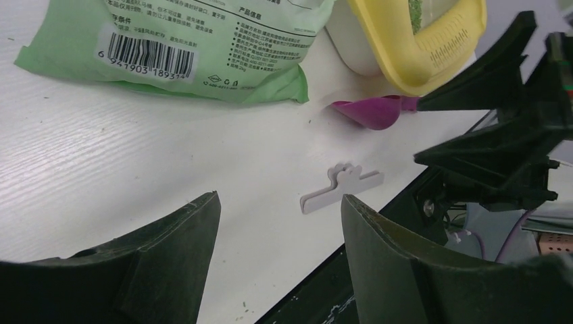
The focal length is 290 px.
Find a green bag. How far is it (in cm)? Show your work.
Position in the image: (211, 48)
Edges: (20, 51), (307, 51)
Span in the image = 307 - 20 = 287 px
Physical span ~ 23.4 cm
Depth = focal length * physical span / span in the image = 290 * 23.4 / 287 = 23.6 cm
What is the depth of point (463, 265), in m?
0.061
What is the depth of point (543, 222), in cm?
68.6
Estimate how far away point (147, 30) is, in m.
0.208
